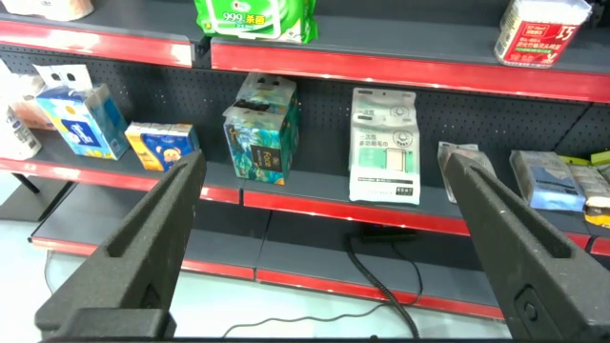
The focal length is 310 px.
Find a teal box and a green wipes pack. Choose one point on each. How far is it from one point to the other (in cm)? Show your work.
Teal box: at (83, 112), depth ~ 74.8 cm
Green wipes pack: at (251, 19), depth ~ 47.7 cm
Difference across the image ~ 46.7 cm
Depth difference = 74.8 - 47.7 = 27.1 cm
Total distance = sqrt(difference across the image**2 + depth difference**2) = sqrt(46.7**2 + 27.1**2) = 54.0 cm
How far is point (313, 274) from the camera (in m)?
1.036
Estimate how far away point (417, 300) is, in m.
1.025
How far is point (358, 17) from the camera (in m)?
0.583
